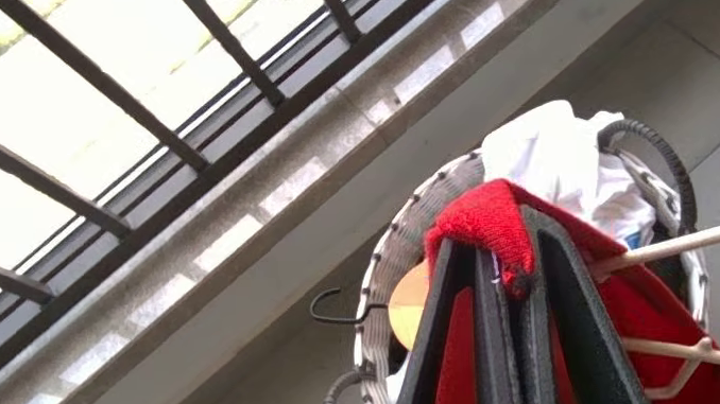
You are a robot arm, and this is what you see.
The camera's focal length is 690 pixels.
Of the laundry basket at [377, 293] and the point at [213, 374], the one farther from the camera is the point at [213, 374].
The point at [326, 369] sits 110.6 centimeters from the camera.
